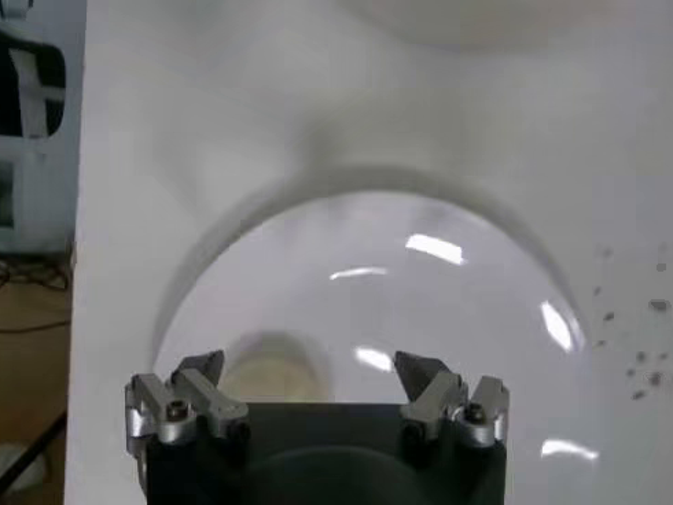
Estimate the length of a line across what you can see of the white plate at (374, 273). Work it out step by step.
True size ≈ 36.7 cm
Opposite edges: (218, 257), (671, 423)
Apparent size = √((671 - 218)² + (423 - 257)²) = 482 px
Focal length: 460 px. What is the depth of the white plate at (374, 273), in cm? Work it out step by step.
Depth = focal length · true size / apparent size = 460 · 36.7 / 482 = 35.0 cm
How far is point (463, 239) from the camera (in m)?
0.322
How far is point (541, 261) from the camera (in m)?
0.345
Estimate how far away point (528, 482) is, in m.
0.335
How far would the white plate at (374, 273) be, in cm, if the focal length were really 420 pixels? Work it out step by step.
Depth = focal length · true size / apparent size = 420 · 36.7 / 482 = 32.0 cm
